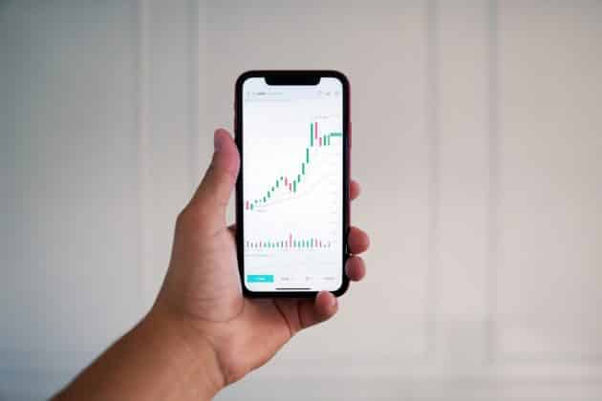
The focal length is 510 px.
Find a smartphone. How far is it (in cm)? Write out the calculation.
Location: (291, 181)
Edges: (291, 296), (293, 71)
Apparent size = √((293 - 291)² + (296 - 71)²) = 225 px
True size ≈ 15.0 cm
Distance from the camera = focal length · true size / apparent size = 510 · 15.0 / 225 = 34.0 cm
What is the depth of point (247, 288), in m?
0.333
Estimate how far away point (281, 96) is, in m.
0.337
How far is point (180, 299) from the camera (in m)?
0.312
